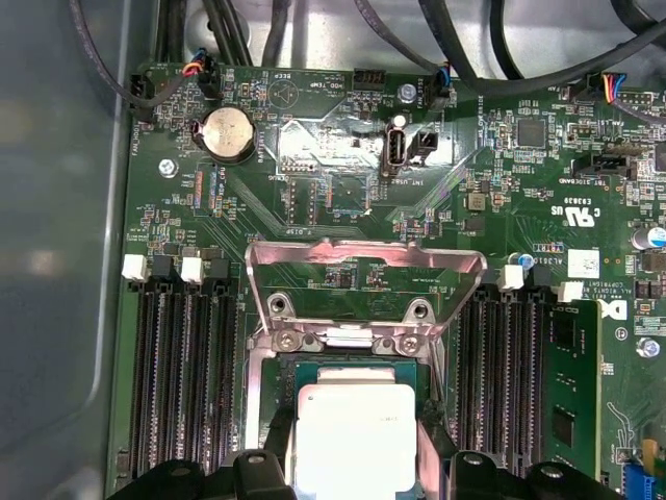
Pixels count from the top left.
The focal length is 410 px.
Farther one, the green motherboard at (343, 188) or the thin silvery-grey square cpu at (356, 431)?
green motherboard
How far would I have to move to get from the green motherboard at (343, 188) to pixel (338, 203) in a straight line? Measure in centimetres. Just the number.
0.7
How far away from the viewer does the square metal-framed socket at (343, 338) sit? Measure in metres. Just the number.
0.158
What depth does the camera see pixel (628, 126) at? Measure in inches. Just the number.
6.7
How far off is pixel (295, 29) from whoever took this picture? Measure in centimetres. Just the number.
18.5
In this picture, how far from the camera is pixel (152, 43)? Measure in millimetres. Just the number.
180
